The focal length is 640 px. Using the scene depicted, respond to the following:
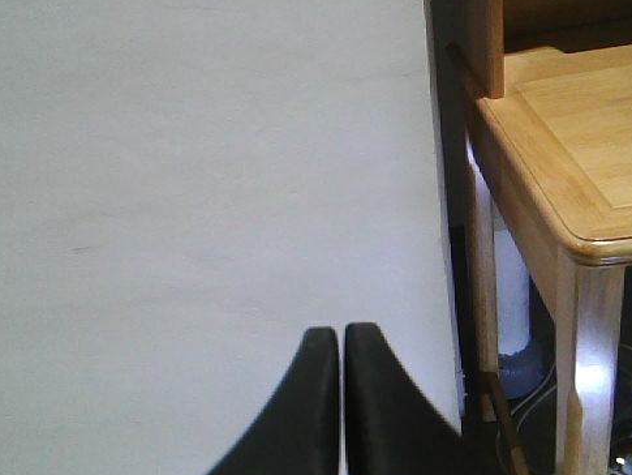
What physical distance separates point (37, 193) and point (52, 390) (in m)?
0.312

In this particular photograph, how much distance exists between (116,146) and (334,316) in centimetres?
35.4

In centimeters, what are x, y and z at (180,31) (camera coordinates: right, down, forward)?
(-14.2, -21.6, 68.0)

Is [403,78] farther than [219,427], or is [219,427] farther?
[219,427]

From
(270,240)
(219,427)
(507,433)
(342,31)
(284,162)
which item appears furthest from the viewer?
(507,433)

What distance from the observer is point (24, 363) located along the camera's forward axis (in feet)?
2.993

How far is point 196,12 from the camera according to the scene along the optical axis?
0.669 m

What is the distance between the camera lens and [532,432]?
1.250 m

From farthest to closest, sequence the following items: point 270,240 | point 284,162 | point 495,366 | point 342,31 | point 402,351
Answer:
point 495,366, point 402,351, point 270,240, point 284,162, point 342,31

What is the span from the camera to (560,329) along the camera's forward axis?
1.866ft

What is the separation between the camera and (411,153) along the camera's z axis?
0.754 meters

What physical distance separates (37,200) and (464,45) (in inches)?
21.77

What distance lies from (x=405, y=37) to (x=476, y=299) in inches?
22.96

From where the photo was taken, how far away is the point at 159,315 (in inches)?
34.42

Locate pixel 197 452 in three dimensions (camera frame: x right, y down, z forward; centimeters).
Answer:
(-17.9, 32.4, 101.1)

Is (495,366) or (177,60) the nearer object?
(177,60)

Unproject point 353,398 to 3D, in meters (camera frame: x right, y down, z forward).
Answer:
(0.006, 0.024, 0.097)

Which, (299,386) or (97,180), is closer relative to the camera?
(299,386)

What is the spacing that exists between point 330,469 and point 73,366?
3.006 ft

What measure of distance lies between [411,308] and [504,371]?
0.472 metres

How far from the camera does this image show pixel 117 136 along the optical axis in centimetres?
74.2

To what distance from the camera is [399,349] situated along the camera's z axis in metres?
0.909

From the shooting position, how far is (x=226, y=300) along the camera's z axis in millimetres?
864
